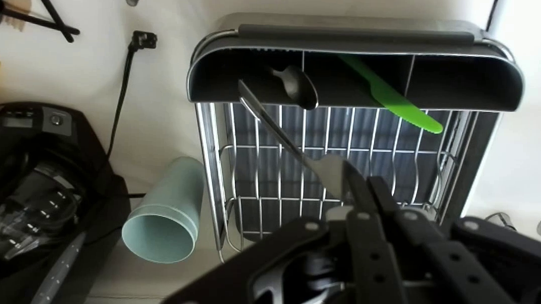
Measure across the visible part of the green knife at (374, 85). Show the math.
Actual size ≈ 12.3 cm
Opposite edges: (338, 56), (434, 133)
Size in pixels = √((434 − 338)² + (133 − 56)²) = 123 px
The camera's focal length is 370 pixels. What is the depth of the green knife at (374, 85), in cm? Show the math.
Distance = focal length × actual size ÷ size in pixels = 370 × 12.3 ÷ 123 = 37.0 cm
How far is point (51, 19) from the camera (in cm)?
45.0
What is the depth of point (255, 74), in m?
0.367
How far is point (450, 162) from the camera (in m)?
0.489
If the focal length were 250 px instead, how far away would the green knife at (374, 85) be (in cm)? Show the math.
Distance = focal length × actual size ÷ size in pixels = 250 × 12.3 ÷ 123 = 25.0 cm
